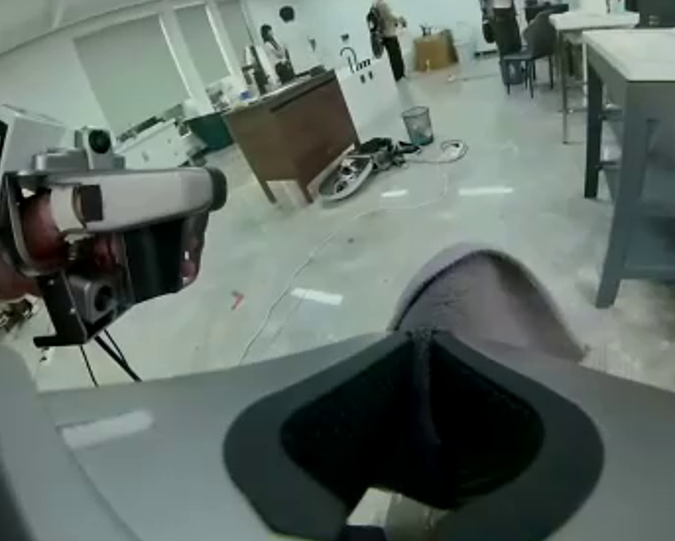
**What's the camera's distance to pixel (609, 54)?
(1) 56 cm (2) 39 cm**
2

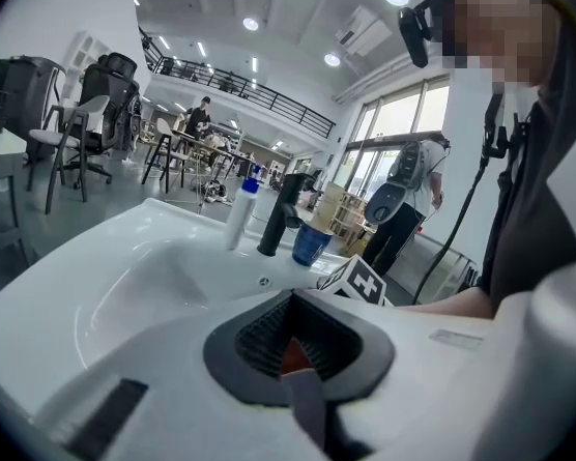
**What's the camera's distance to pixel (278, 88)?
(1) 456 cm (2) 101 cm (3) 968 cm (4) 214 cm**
1

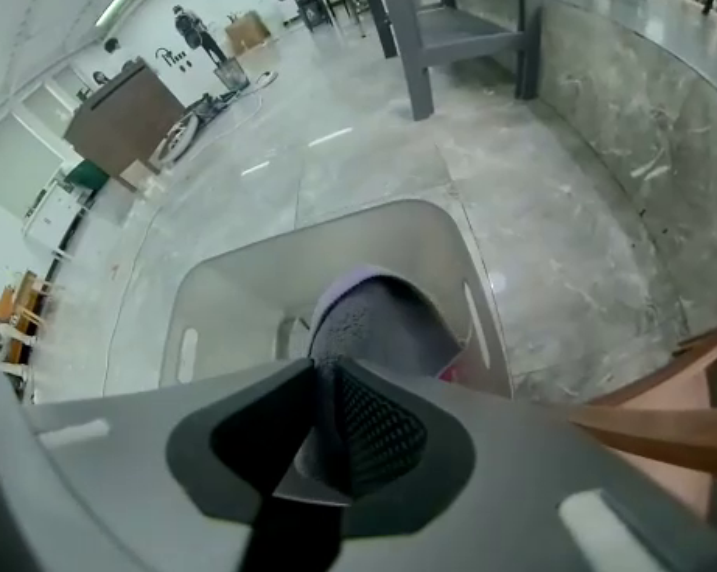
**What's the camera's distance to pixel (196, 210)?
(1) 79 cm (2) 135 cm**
1

